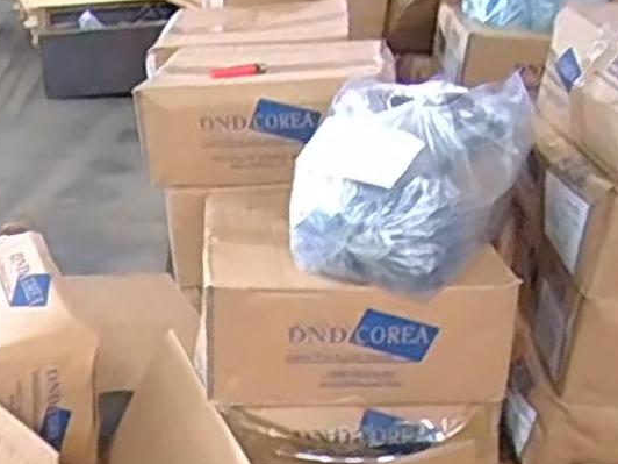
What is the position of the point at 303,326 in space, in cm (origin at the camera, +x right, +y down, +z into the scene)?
(-0.6, 9.5, 93.1)

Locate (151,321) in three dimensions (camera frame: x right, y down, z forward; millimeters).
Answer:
(-231, 132, 1334)

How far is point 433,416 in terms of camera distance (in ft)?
3.316

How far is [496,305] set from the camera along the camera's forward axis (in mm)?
975

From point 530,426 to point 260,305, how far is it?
0.366 meters

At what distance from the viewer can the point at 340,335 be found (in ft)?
3.091

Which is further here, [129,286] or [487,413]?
[129,286]

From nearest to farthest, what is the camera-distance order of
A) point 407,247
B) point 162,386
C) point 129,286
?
point 407,247 < point 162,386 < point 129,286

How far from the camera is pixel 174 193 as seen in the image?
1176mm

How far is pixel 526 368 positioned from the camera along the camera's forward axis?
1123 mm

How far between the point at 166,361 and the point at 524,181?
0.493m

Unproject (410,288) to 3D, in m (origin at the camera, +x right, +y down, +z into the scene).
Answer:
(0.100, 0.056, 0.913)

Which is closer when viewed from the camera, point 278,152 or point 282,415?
point 282,415

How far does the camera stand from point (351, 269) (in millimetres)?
923

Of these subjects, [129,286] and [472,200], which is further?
[129,286]

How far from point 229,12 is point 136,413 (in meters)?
0.901

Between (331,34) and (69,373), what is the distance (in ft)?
2.470

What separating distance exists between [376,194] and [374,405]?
23.3cm

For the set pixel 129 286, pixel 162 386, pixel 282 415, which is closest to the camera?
pixel 282 415

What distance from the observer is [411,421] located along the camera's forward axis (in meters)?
0.997

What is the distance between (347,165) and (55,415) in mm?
445

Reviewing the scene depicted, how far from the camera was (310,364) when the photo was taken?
0.955 metres

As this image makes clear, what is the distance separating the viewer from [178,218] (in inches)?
46.77
